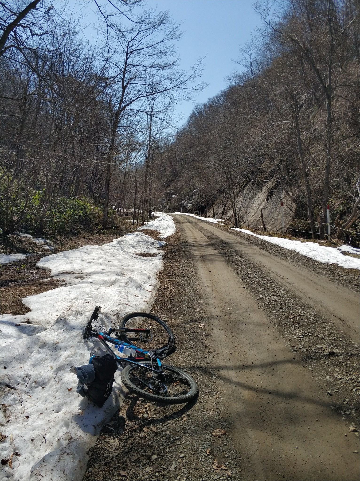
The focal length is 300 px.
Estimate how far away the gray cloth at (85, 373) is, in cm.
301.6
